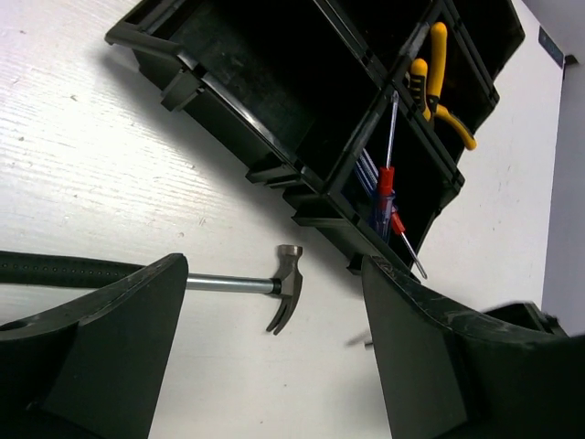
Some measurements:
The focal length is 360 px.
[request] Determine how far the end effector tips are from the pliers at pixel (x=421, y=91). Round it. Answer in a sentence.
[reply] The gap from the gripper tips to the pliers at pixel (x=421, y=91) is around 10 inches.
